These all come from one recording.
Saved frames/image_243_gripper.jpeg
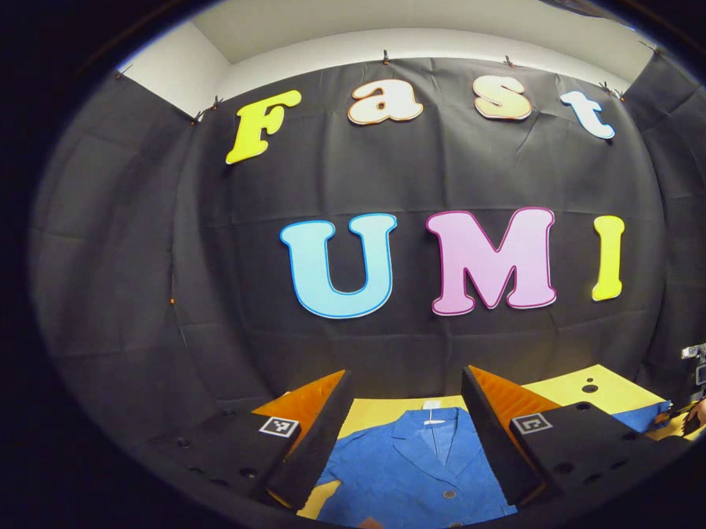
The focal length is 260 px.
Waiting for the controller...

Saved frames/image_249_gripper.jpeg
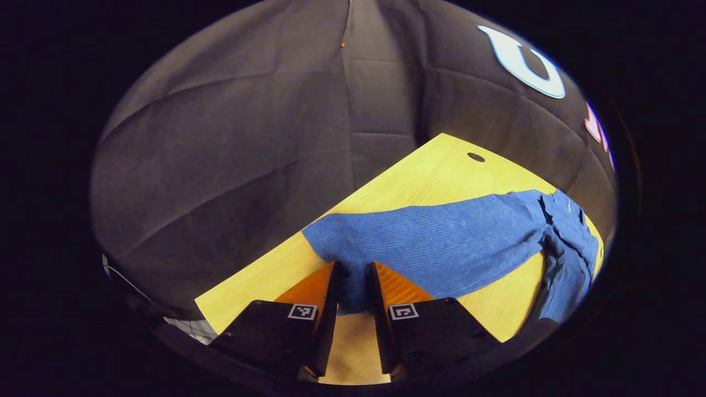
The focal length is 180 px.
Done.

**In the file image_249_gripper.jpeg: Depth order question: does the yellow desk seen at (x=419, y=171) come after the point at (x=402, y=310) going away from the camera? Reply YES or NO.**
YES

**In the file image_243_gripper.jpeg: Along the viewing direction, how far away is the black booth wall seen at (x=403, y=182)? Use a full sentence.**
The camera is separated from the black booth wall seen at (x=403, y=182) by 63.9 cm.

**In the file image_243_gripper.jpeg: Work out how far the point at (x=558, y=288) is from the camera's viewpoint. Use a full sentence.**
The camera sees the point at (x=558, y=288) at a depth of 53.8 cm.

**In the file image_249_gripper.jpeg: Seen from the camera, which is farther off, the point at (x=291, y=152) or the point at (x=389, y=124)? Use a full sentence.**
Between the point at (x=291, y=152) and the point at (x=389, y=124), the object deeper in the scene is the point at (x=389, y=124).

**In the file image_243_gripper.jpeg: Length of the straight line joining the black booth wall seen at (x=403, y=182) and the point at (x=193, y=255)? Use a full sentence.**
The distance of the black booth wall seen at (x=403, y=182) from the point at (x=193, y=255) is about 78.8 cm.

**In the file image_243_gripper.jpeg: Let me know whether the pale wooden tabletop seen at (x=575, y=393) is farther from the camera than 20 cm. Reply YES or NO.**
YES

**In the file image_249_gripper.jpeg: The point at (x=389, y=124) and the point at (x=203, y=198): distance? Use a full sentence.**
The Euclidean distance from the point at (x=389, y=124) to the point at (x=203, y=198) measures 70.2 cm.

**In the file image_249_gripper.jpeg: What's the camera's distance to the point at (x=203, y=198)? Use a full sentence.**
Along the camera's viewing axis, the point at (x=203, y=198) is 35.5 cm out.

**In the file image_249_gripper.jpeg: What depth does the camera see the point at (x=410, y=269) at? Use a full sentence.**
The image puts the point at (x=410, y=269) at a depth of 14.7 cm.

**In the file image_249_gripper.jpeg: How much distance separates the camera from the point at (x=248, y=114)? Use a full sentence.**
The point at (x=248, y=114) is at a depth of 35.8 cm.

